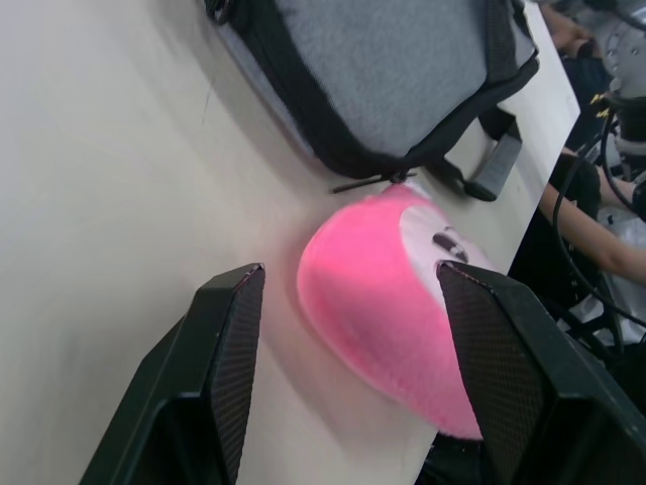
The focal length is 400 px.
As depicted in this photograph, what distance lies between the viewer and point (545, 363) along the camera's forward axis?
5.8 centimetres

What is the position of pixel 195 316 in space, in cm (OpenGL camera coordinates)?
(-2.2, -1.3, -7.0)

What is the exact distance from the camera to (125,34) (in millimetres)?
136

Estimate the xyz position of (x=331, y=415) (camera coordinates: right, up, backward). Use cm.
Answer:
(0.5, -6.6, -15.1)

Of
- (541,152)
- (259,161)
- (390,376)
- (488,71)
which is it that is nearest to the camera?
(390,376)

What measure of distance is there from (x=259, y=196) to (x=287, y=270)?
0.032 metres

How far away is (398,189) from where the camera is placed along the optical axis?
6.97 inches

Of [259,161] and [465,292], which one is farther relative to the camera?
[259,161]

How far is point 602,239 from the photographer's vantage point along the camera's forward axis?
0.902m

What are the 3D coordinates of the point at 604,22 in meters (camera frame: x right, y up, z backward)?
(0.216, 0.167, -0.296)

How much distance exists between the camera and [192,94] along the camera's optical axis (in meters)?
0.150

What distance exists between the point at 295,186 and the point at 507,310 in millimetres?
120

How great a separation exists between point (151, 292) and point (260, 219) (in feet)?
0.172

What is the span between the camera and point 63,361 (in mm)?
98

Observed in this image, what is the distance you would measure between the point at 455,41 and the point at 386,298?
0.137 m

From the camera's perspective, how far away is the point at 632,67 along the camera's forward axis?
30.7 cm

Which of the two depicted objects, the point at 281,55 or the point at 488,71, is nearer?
the point at 281,55

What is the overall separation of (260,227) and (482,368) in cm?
10.1

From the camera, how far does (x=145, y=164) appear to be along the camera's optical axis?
13.1 centimetres

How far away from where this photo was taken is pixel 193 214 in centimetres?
13.7

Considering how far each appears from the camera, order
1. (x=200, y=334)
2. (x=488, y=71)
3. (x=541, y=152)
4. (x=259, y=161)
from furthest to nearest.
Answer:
(x=541, y=152) → (x=488, y=71) → (x=259, y=161) → (x=200, y=334)

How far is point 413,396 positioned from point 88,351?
3.85 inches

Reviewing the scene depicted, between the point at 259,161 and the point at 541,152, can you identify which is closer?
the point at 259,161
